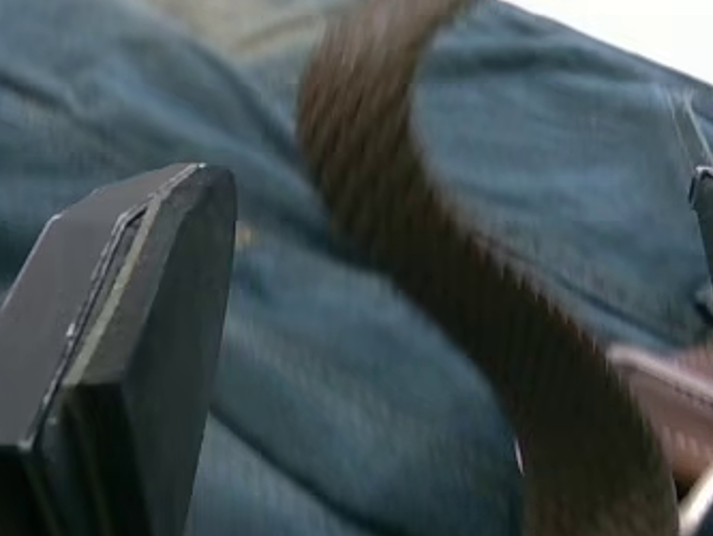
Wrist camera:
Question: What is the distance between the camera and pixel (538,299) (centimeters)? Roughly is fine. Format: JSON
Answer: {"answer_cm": 11}

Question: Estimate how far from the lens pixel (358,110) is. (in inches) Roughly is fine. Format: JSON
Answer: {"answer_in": 4}

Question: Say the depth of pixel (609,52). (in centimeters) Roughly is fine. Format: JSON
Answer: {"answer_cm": 37}

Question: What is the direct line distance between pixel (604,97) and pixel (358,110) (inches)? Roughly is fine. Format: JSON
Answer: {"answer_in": 11}

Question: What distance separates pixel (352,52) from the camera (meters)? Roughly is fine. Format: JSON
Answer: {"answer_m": 0.09}

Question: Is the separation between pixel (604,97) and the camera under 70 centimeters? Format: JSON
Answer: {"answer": true}

